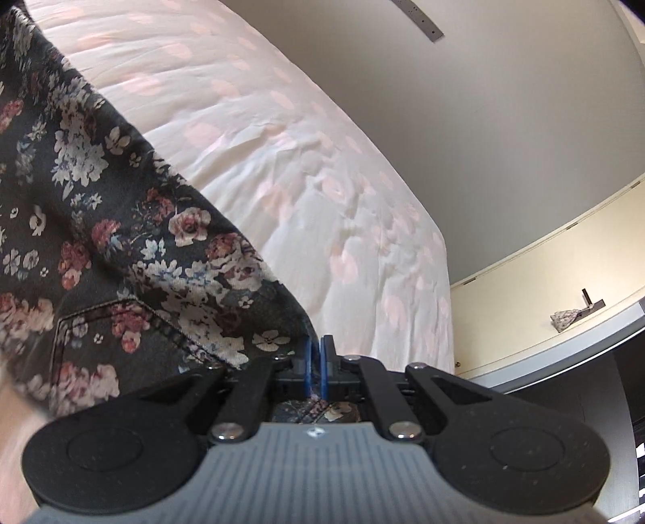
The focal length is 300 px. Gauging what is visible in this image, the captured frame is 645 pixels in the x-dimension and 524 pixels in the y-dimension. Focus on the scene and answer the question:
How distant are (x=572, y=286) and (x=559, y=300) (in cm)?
11.8

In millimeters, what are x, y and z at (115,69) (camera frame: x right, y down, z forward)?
(-298, -299, 299)

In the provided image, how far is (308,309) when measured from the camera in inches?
15.05

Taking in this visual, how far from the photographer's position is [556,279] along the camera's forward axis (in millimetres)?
1308

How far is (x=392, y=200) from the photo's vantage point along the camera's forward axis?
0.797 m

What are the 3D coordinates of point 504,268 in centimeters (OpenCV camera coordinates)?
(123.2, -1.2, 170.7)

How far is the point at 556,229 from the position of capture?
1.494m

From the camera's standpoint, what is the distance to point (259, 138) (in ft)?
1.546

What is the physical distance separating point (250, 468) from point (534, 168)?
6.353 feet

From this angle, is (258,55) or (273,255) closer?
(273,255)

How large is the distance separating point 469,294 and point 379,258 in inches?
61.41

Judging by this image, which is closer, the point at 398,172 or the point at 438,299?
the point at 438,299

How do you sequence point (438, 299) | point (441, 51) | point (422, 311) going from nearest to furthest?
point (422, 311) → point (438, 299) → point (441, 51)

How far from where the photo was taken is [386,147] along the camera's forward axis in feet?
5.188

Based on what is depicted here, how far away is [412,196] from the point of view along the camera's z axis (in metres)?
0.988

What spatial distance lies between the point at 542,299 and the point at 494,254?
529 millimetres

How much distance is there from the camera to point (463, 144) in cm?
143.5

